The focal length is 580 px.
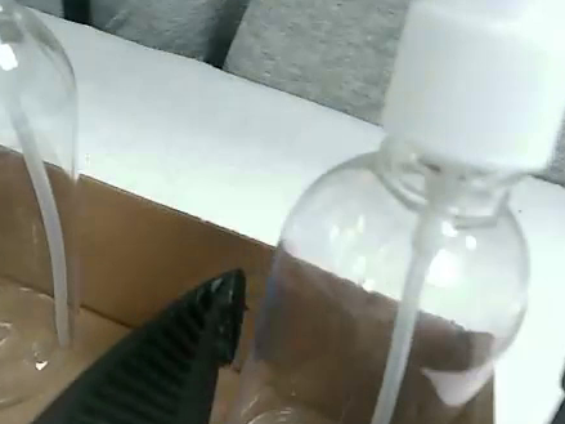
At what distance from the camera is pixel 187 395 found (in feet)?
0.319

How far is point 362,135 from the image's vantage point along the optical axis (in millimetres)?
348

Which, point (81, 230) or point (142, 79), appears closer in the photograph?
point (81, 230)

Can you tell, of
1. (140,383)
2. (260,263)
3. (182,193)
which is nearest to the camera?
(140,383)

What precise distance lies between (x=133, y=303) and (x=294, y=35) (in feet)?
0.648

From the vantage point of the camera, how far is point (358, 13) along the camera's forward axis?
30.8 cm

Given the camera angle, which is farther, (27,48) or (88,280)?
(88,280)

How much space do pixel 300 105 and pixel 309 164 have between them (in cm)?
6.0

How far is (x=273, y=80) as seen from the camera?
0.344 meters

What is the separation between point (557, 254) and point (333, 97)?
0.490 ft

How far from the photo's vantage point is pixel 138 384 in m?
0.096

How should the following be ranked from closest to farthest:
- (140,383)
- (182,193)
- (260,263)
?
(140,383), (260,263), (182,193)

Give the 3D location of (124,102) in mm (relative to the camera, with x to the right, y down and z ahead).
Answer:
(-88, -61, 324)

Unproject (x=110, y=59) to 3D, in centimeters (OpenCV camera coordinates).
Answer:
(-10.5, -9.3, 35.8)

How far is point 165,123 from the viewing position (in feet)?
1.046

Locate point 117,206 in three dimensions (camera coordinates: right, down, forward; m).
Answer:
(-0.046, -0.001, 0.163)

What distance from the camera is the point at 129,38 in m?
0.397

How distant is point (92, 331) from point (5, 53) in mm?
100

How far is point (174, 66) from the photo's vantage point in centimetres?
36.8

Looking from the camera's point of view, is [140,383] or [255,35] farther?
[255,35]

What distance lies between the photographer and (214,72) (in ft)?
1.216

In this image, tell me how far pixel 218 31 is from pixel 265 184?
12.4cm

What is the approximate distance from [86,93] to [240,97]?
89 mm
